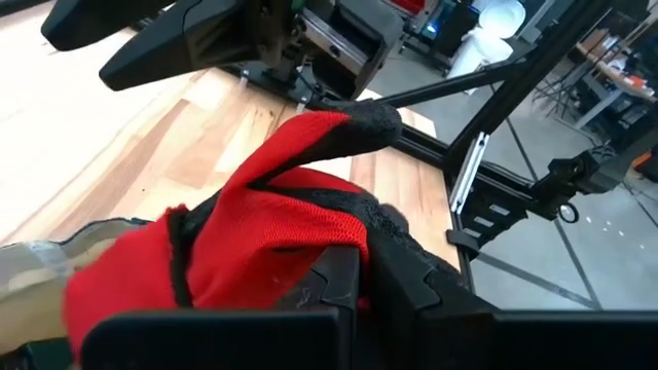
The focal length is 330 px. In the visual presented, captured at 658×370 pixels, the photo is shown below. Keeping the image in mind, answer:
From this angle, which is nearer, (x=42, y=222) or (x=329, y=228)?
(x=329, y=228)

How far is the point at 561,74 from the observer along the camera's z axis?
4381 millimetres

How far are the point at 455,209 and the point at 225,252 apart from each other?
545 mm

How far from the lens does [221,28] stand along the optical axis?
0.145m

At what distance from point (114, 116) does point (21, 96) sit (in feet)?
0.303

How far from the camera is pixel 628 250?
8.890ft

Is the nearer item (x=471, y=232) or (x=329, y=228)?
(x=329, y=228)

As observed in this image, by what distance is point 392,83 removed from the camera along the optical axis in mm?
2910

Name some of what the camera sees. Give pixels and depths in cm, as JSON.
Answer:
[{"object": "bunched red gloves", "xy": [298, 256], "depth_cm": 10.6}]

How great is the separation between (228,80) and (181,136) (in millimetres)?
172

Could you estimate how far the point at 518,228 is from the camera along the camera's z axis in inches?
88.39

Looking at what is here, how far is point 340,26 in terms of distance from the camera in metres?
0.156

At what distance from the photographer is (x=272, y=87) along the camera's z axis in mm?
576

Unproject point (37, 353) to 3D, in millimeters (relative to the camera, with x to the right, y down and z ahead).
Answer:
(-153, 86, 172)

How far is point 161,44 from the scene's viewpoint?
0.426 feet

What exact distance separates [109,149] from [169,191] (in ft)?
0.283

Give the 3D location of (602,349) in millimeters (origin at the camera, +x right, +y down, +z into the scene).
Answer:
(30, 18, 36)

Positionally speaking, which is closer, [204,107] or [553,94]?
[204,107]
